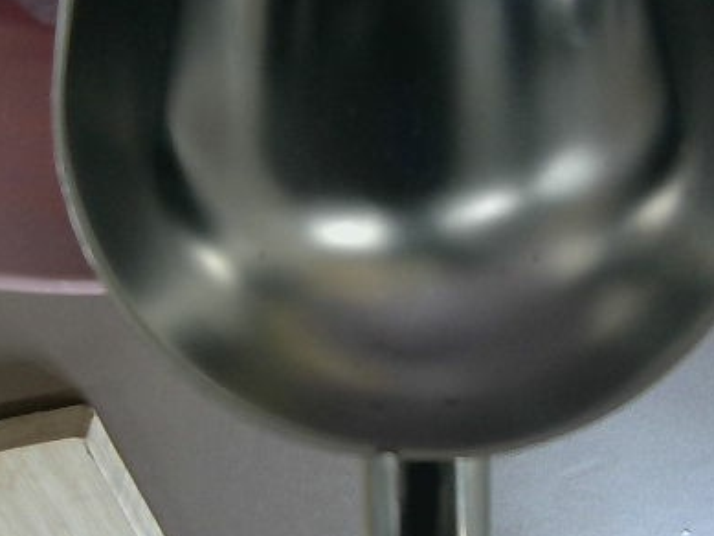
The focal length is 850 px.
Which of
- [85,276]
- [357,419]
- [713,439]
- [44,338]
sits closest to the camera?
[357,419]

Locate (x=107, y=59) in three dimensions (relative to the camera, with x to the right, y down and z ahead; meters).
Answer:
(-0.035, -0.029, 0.118)

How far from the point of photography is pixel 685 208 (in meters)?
0.115

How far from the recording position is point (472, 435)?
11.4 centimetres

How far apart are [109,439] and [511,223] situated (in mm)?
237

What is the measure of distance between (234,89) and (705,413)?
0.280 metres

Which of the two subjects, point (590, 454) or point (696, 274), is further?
point (590, 454)

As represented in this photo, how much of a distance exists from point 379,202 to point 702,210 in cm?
4.4

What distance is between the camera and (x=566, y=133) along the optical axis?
0.119 meters

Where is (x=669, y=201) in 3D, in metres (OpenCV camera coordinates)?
(0.042, -0.009, 0.115)

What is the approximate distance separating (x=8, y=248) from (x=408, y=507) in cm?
8.4

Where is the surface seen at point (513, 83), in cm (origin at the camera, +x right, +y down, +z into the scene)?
(2.3, -2.7, 12.2)

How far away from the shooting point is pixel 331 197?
0.121m

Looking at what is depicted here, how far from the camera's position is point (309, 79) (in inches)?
4.82

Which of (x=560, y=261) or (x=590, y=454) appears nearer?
(x=560, y=261)

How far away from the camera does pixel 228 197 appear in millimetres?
120

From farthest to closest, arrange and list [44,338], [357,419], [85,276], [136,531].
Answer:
[136,531], [44,338], [85,276], [357,419]

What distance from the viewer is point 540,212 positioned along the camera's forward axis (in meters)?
0.118

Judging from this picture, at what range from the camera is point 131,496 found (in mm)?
325

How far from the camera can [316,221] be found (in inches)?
4.73

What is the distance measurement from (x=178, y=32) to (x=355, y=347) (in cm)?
5.2

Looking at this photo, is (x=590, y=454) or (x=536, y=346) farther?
(x=590, y=454)

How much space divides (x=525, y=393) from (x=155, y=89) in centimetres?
6.7
